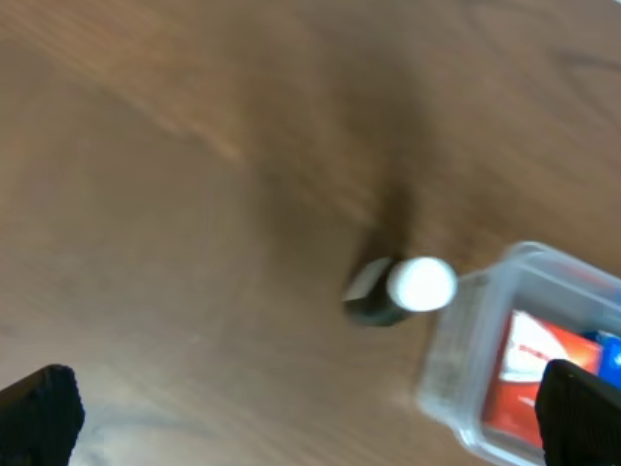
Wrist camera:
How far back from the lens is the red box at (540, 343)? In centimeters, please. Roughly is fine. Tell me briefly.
Roughly 35 centimeters.
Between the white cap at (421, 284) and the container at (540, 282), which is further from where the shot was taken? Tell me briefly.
Probably the container.
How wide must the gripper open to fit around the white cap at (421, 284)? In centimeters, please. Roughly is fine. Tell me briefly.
Just about 4 centimeters.
